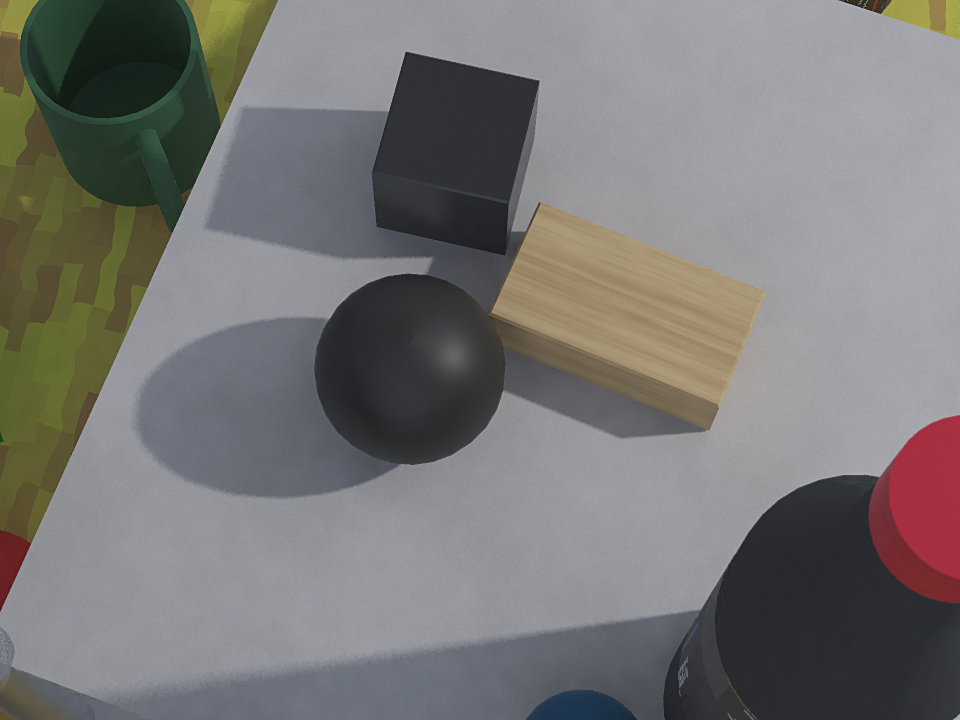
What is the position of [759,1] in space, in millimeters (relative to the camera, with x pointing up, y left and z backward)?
(117, -91, -625)

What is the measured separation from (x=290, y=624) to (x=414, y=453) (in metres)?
0.06

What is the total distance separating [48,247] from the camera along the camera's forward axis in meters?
0.89

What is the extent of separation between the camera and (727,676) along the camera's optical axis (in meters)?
0.44

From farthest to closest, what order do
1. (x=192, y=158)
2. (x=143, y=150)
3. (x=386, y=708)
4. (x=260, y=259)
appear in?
(x=192, y=158)
(x=143, y=150)
(x=260, y=259)
(x=386, y=708)

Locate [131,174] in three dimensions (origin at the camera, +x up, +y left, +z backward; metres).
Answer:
(0.083, 0.156, -0.860)

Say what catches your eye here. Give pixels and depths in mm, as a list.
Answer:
- ball [409,369]: 526 mm
- cube [454,152]: 561 mm

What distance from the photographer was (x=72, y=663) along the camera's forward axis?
552 mm

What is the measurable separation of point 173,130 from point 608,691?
0.39m

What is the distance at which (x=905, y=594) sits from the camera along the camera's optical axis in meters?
0.35

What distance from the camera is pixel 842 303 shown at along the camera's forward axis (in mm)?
592

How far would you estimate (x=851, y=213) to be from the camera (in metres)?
0.60

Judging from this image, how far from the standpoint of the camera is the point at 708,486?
1.877 ft

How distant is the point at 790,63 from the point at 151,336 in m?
0.22

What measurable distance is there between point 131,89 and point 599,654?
0.46 meters

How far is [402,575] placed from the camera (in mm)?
562

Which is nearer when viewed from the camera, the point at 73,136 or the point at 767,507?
the point at 767,507

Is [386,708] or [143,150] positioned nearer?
[386,708]
